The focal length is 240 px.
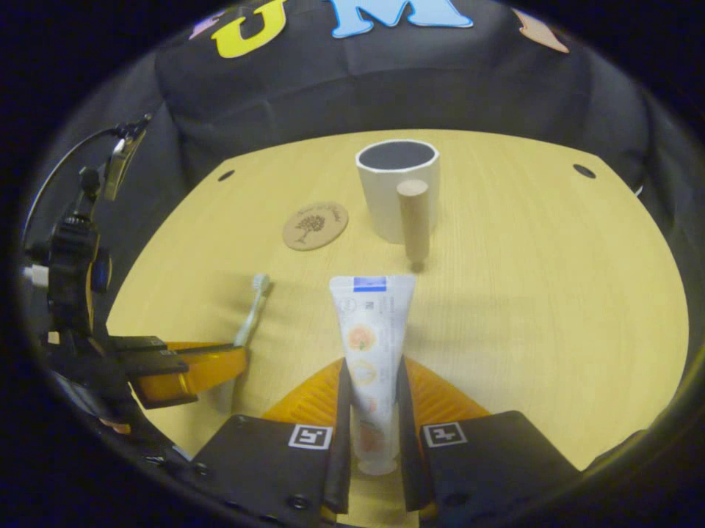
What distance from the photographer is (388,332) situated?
0.107 meters

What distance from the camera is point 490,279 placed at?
20.4 centimetres

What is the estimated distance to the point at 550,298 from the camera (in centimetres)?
17.0

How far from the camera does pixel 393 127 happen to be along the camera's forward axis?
1.763 feet

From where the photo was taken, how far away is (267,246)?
307mm

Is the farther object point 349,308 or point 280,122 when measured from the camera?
point 280,122

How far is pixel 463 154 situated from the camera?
1.220 feet

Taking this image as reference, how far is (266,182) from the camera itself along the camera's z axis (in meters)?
0.446

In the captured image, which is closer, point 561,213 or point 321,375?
point 321,375

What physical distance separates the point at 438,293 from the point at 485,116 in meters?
0.556

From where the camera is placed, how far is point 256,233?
0.333 metres

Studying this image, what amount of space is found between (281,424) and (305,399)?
2.7 centimetres

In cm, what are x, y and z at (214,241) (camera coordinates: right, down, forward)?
(-23.7, -4.5, 35.1)

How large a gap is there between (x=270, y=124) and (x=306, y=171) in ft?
1.316

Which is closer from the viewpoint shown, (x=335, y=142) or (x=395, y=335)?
(x=395, y=335)

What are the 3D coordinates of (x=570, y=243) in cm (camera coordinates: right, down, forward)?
(27.1, -3.2, 19.7)

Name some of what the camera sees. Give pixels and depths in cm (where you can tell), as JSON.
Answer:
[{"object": "white toothpaste tube", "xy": [369, 330], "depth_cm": 10.8}, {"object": "white cup", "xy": [389, 185]}, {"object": "coaster", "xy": [315, 225]}, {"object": "toothbrush", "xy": [252, 308]}]

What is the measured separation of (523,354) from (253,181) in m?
0.581
